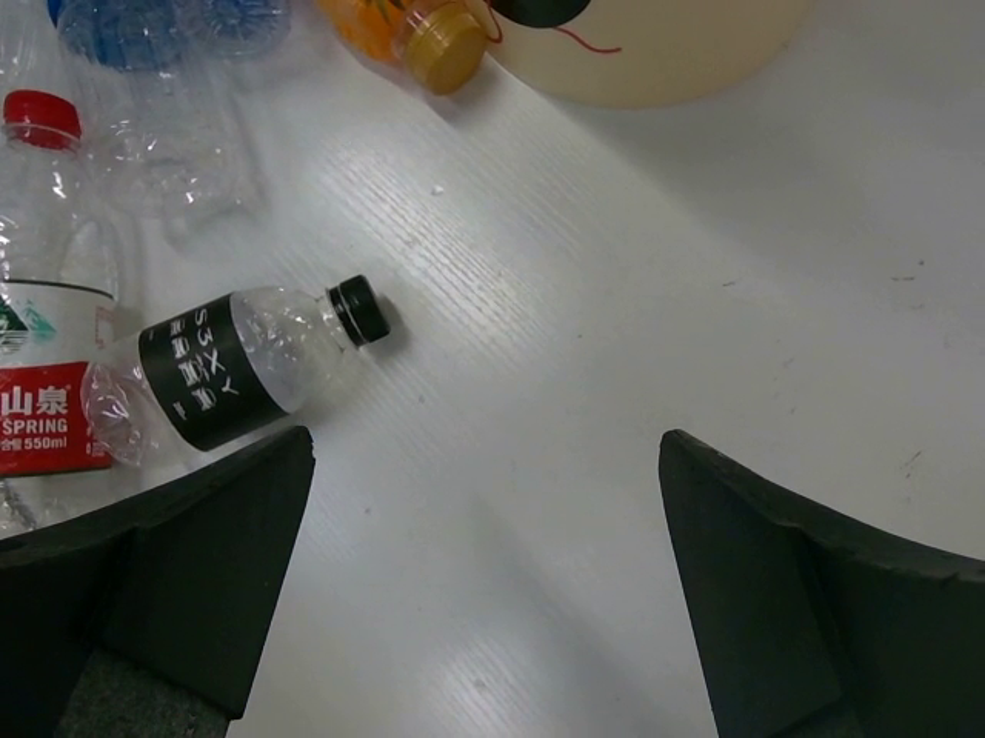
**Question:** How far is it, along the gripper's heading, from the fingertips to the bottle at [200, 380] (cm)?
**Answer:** 7.7

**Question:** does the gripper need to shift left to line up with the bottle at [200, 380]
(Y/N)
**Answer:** Y

